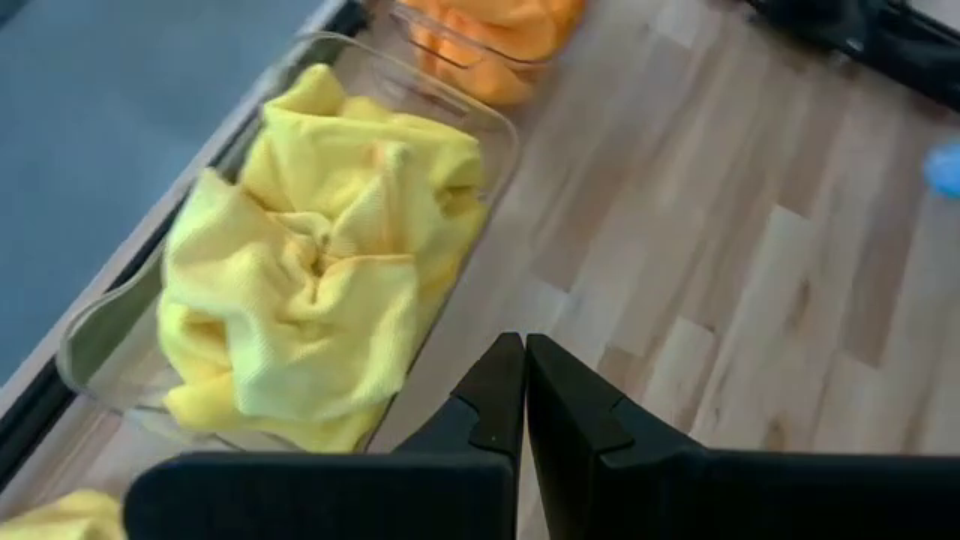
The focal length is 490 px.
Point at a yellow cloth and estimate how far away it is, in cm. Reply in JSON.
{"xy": [318, 249], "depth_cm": 29.3}
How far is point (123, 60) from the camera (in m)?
1.347
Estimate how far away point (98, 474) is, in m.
0.324
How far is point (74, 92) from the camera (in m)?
1.310
